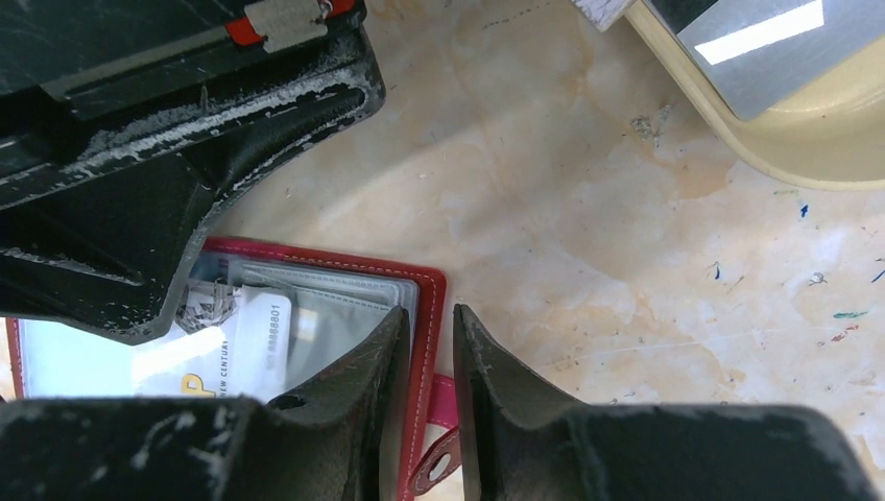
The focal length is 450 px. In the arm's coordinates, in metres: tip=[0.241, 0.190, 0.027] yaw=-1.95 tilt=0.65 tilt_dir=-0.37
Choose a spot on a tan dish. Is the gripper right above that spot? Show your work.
Tan dish: at (812, 141)
Where the gripper would land: (431, 303)
Error right in the picture ≈ 0.117 m
Error up in the picture ≈ 0.056 m
Picture right, in the arm's axes = (cos(yaw), sin(yaw)) = (cos(-1.95), sin(-1.95)) = (-0.370, -0.929)
Picture up, in the arm's axes = (-sin(yaw), cos(yaw)) = (0.929, -0.370)
Move = error right · picture right + error up · picture up = 0.117 · (-0.370, -0.929) + 0.056 · (0.929, -0.370) = (0.009, -0.129) m
New position = tip + move = (0.241, 0.190) + (0.009, -0.129) = (0.250, 0.061) m
Length of the move = √(0.009² + (-0.129)²) = 0.129 m
Lined up (within 0.02 m)? 0.129 ≥ 0.02, so no
